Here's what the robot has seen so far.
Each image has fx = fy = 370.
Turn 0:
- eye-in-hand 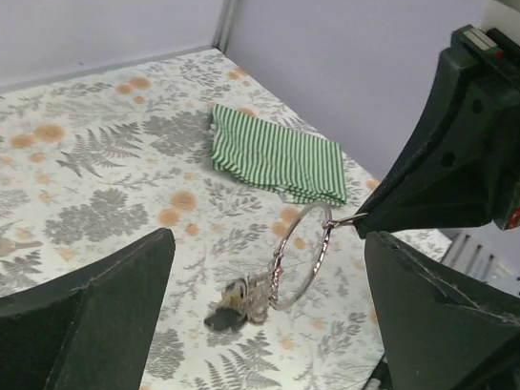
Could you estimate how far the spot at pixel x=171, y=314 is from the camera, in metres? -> 0.469 m
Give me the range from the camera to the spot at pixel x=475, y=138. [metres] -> 0.167 m
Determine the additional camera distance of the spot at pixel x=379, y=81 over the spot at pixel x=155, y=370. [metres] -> 0.319 m
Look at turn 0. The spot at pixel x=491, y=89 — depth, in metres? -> 0.157 m
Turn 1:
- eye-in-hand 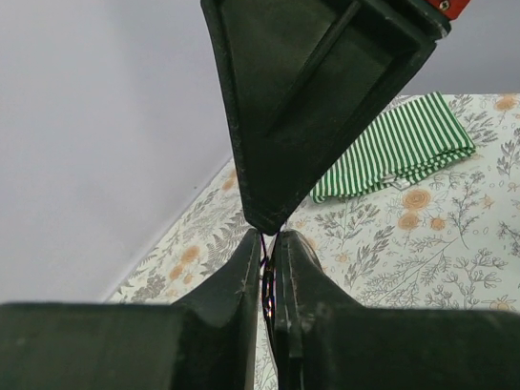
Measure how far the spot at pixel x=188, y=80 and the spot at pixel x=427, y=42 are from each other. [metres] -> 0.766 m
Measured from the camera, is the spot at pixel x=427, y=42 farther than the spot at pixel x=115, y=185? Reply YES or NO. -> NO
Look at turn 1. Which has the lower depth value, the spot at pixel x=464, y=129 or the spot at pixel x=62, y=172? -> The spot at pixel x=464, y=129
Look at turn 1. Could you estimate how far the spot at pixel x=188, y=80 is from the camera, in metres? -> 0.804 m
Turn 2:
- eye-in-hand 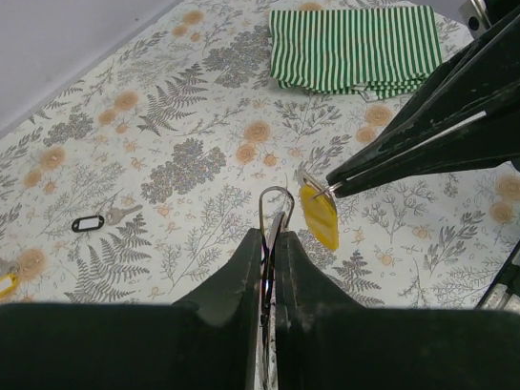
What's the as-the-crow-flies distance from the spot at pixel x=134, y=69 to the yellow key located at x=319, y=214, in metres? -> 0.602 m
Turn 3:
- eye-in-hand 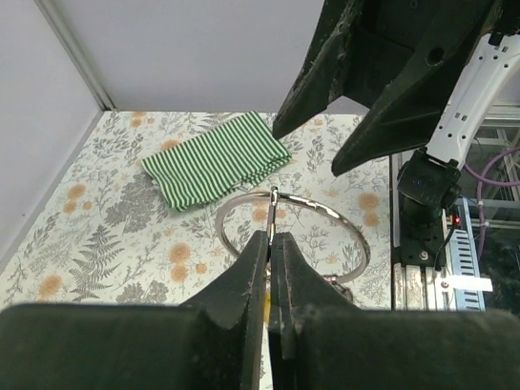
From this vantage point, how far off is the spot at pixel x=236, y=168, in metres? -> 0.757 m
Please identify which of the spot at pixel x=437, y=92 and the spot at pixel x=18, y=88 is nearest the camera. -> The spot at pixel x=437, y=92
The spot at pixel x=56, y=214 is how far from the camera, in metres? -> 0.780 m
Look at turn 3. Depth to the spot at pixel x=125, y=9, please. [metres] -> 0.785 m
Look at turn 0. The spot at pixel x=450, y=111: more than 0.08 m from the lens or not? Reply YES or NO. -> YES
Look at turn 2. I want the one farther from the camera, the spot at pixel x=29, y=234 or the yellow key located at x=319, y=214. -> The spot at pixel x=29, y=234
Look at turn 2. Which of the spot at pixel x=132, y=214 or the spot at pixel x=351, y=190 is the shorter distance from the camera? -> The spot at pixel x=351, y=190
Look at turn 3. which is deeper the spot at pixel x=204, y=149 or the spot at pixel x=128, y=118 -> The spot at pixel x=128, y=118
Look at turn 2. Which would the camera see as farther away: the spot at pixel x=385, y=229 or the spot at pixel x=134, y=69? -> The spot at pixel x=134, y=69
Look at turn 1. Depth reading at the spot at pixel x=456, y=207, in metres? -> 0.486 m
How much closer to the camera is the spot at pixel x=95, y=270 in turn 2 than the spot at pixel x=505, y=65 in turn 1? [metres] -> 0.095 m
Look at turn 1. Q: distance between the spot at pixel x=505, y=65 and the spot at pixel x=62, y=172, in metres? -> 0.785 m
